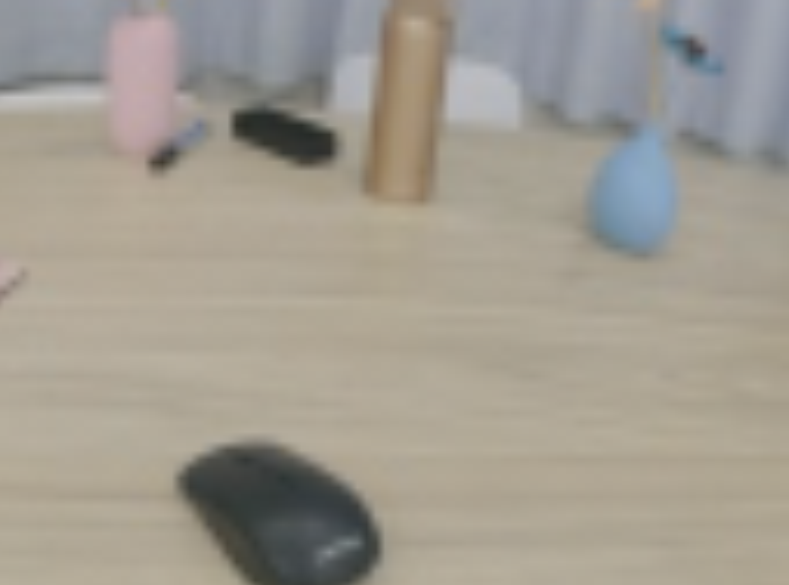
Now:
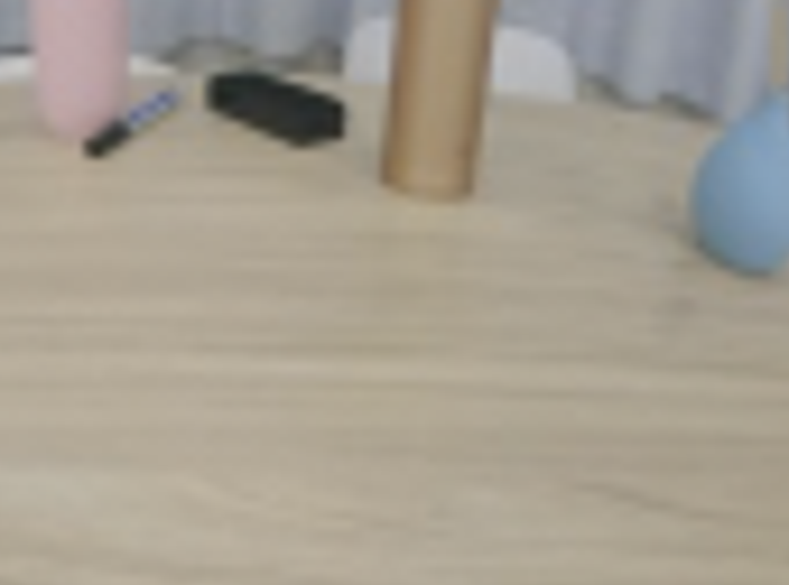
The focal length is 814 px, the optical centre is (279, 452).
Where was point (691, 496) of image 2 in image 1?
[563, 377]
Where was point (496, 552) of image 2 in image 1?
[439, 397]
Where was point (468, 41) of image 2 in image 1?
[427, 95]
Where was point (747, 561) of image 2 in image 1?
[596, 411]
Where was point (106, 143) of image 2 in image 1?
[164, 161]
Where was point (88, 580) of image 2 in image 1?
[212, 405]
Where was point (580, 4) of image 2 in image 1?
[529, 41]
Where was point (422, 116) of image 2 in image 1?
[394, 146]
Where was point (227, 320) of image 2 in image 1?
[271, 278]
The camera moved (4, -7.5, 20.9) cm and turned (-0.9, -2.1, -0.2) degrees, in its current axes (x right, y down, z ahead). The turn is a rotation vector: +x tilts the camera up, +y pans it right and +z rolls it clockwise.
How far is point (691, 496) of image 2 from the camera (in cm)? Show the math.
Same point in image 1: (563, 377)
Lens distortion: too large to triangulate
Estimated depth ≈ 30.1 cm
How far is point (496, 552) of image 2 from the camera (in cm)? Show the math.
Same point in image 1: (439, 397)
Lens distortion: small
Without the rotation = (439, 397) rotated by (0.9, 2.1, 0.2) degrees = (471, 384)
Parallax in y = 384 − 552 = -168 px
Pixels from centre = 384 − 452 = -68 px
Depth = (focal length × move down − pixels from centre × move ahead) ÷ parallax = (814 × (-7.5) − (-68) × 20.9) ÷ (-168) = (-6105 − (-1421.2)) ÷ (-168) = -4683.8 ÷ (-168) = 27.9 cm
